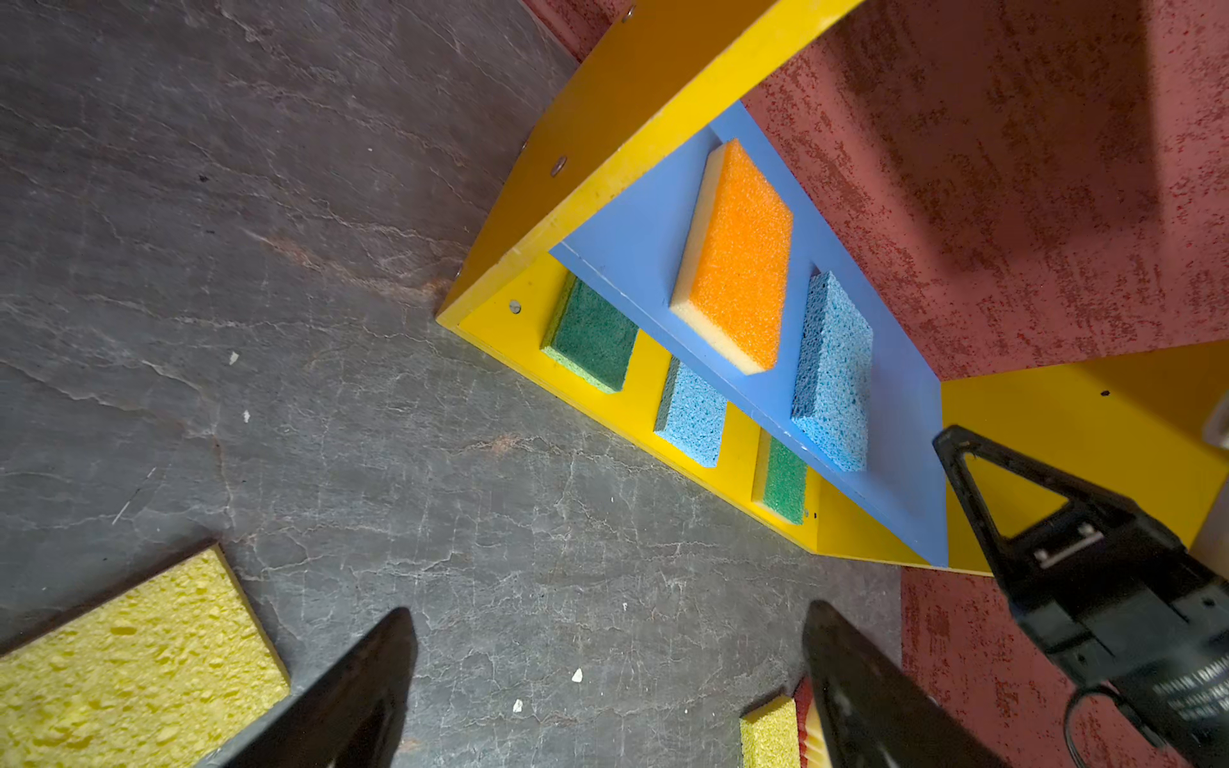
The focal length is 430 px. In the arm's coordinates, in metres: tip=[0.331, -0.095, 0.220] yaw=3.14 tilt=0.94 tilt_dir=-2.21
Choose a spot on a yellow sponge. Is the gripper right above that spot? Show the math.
Yellow sponge: at (155, 676)
Spot straight below the gripper: (378, 548)
Gap right in the picture ≈ -0.084 m
Gap up in the picture ≈ -0.041 m
Picture right, in the arm's axes = (cos(yaw), sin(yaw)) = (cos(3.14), sin(3.14)) = (-1.000, 0.002)
Picture up, in the arm's axes = (-sin(yaw), cos(yaw)) = (-0.002, -1.000)
Move = gap right × picture right + gap up × picture up = -0.084 × (-1.000, 0.002) + (-0.041) × (-0.002, -1.000) = (0.084, 0.041) m
Target = tip + move = (0.331, -0.095) + (0.084, 0.041) = (0.415, -0.054) m
Length of the move = √(0.084² + 0.041²) = 0.093 m
Lined up (within 0.02 m)? 0.093 ≥ 0.02, so no
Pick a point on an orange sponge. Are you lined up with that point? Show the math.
Orange sponge: at (727, 299)
Spot straight below the gripper: (378, 548)
Gap right in the picture ≈ 0.119 m
Gap up in the picture ≈ 0.121 m
Picture right, in the arm's axes = (cos(yaw), sin(yaw)) = (cos(3.14), sin(3.14)) = (-1.000, 0.002)
Picture up, in the arm's axes = (-sin(yaw), cos(yaw)) = (-0.002, -1.000)
Move = gap right × picture right + gap up × picture up = 0.119 × (-1.000, 0.002) + 0.121 × (-0.002, -1.000) = (-0.119, -0.121) m
Target = tip + move = (0.331, -0.095) + (-0.119, -0.121) = (0.212, -0.216) m
Length of the move = √((-0.119)² + (-0.121)²) = 0.170 m
Lined up (within 0.02 m)? 0.170 ≥ 0.02, so no
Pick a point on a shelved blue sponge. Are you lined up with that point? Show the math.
Shelved blue sponge: at (834, 361)
Spot straight below the gripper: (378, 548)
Gap right in the picture ≈ 0.246 m
Gap up in the picture ≈ 0.112 m
Picture right, in the arm's axes = (cos(yaw), sin(yaw)) = (cos(3.14), sin(3.14)) = (-1.000, 0.002)
Picture up, in the arm's axes = (-sin(yaw), cos(yaw)) = (-0.002, -1.000)
Move = gap right × picture right + gap up × picture up = 0.246 × (-1.000, 0.002) + 0.112 × (-0.002, -1.000) = (-0.246, -0.112) m
Target = tip + move = (0.331, -0.095) + (-0.246, -0.112) = (0.085, -0.207) m
Length of the move = √((-0.246)² + (-0.112)²) = 0.270 m
Lined up (within 0.02 m)? 0.270 ≥ 0.02, so no
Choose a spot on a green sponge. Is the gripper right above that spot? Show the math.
Green sponge: at (591, 334)
Spot straight below the gripper: (378, 548)
Gap right in the picture ≈ 0.128 m
Gap up in the picture ≈ 0.142 m
Picture right, in the arm's axes = (cos(yaw), sin(yaw)) = (cos(3.14), sin(3.14)) = (-1.000, 0.002)
Picture up, in the arm's axes = (-sin(yaw), cos(yaw)) = (-0.002, -1.000)
Move = gap right × picture right + gap up × picture up = 0.128 × (-1.000, 0.002) + 0.142 × (-0.002, -1.000) = (-0.128, -0.142) m
Target = tip + move = (0.331, -0.095) + (-0.128, -0.142) = (0.203, -0.237) m
Length of the move = √((-0.128)² + (-0.142)²) = 0.191 m
Lined up (within 0.02 m)? 0.191 ≥ 0.02, so no
